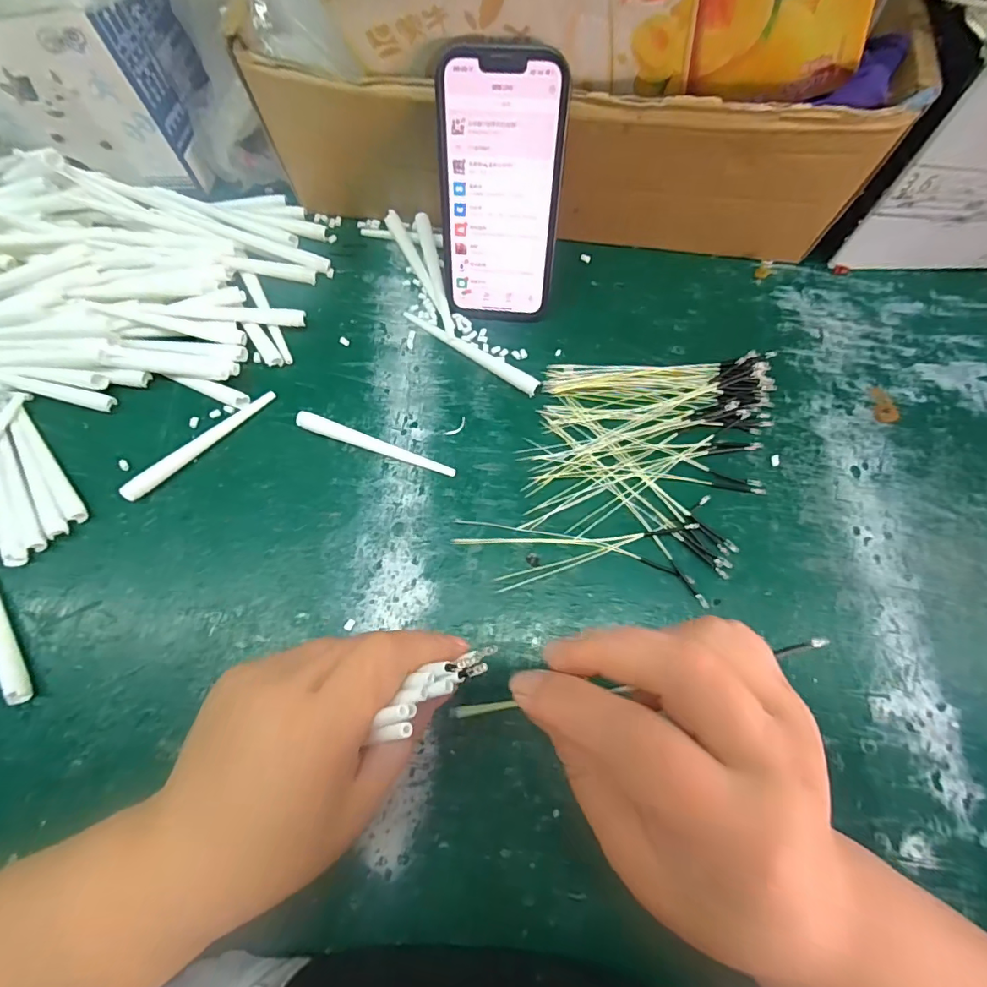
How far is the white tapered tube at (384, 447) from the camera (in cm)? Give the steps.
Opposite edges: (295, 417), (455, 476)
Actual span across the view ~ 11.6 cm
Apparent span = sqrt((455 - 295)**2 + (476 - 417)**2) = 171 px
Focal length ~ 490 px
Depth = focal length * actual span / apparent span = 490 * 11.6 / 171 = 33.2 cm
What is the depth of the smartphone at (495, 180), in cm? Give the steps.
Opposite edges: (502, 41), (502, 320)
Actual span across the view ~ 17.9 cm
Apparent span = 320 - 41 = 279 px
Depth = focal length * actual span / apparent span = 490 * 17.9 / 279 = 31.4 cm
